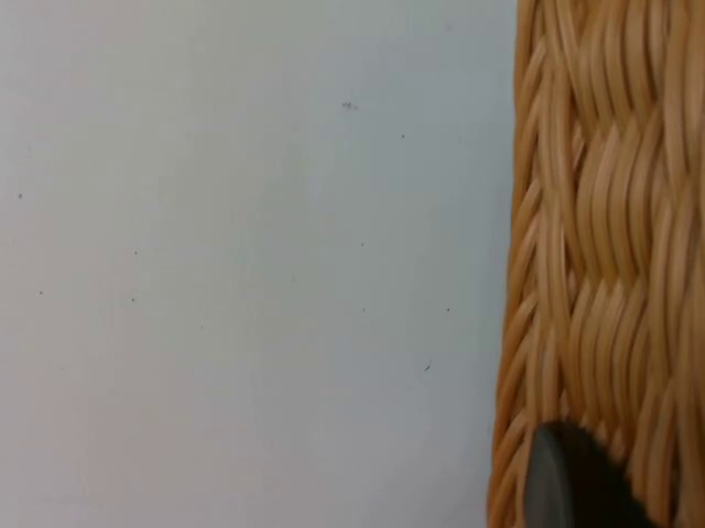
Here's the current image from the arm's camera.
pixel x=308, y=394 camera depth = 26.3 centimetres.
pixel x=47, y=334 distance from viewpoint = 21.6 centimetres.
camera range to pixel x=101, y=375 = 22.4 centimetres.
